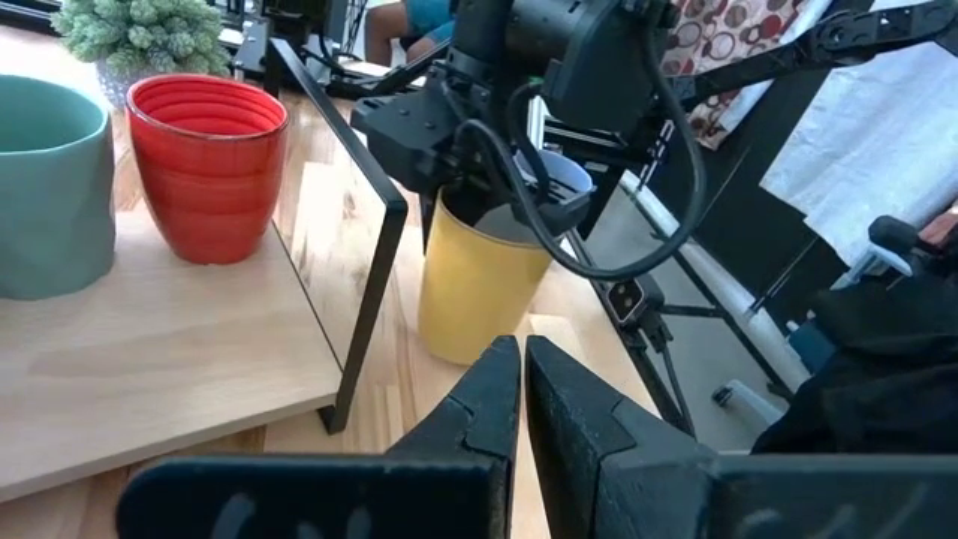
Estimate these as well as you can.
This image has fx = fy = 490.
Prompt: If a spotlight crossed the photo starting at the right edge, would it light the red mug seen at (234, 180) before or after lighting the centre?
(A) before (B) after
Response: (B)

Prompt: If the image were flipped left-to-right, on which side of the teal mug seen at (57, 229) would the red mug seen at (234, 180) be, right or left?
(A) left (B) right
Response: (A)

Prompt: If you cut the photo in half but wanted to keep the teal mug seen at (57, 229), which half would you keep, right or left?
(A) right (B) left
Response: (B)

